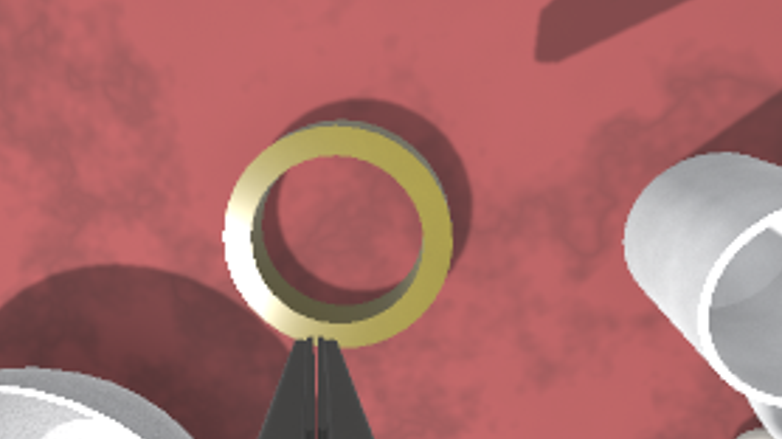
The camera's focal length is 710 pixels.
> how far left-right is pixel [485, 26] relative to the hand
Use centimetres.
From here, 7.1 centimetres right.
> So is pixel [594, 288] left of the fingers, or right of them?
Right, no doubt.
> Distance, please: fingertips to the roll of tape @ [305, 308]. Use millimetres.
The fingertips are 170 millimetres from the roll of tape @ [305, 308].
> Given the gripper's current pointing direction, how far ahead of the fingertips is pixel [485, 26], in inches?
Close to 6.8 inches.
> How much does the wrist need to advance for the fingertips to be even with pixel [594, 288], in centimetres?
15.8 centimetres more.
